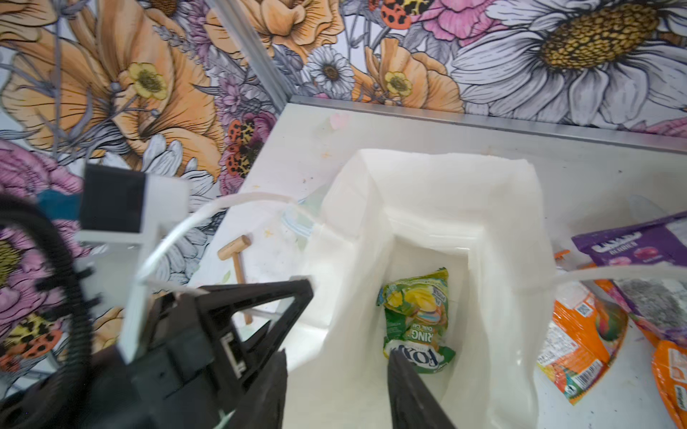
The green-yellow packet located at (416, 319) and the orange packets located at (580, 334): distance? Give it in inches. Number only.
7.3
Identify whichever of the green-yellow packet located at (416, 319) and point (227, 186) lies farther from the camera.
point (227, 186)
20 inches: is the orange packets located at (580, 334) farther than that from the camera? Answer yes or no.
no
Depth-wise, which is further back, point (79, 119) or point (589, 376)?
point (79, 119)
